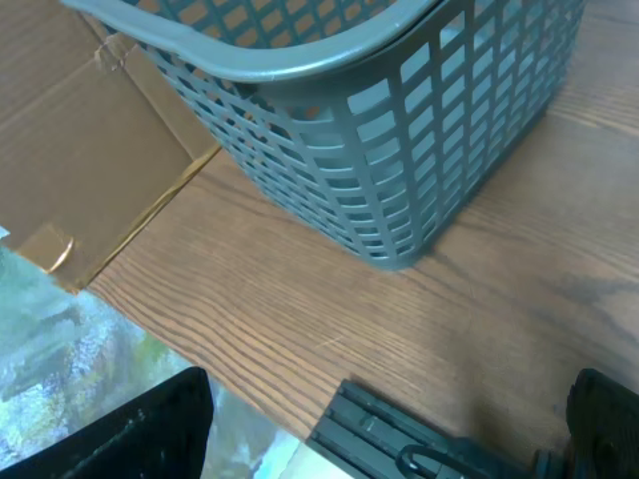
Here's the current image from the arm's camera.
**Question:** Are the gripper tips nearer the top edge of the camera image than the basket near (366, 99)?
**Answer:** No.

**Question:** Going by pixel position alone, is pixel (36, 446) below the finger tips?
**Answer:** Yes.

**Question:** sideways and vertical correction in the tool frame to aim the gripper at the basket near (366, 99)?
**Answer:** 1.0 cm left, then 3.8 cm up.

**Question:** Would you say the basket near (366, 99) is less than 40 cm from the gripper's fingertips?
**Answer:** Yes.

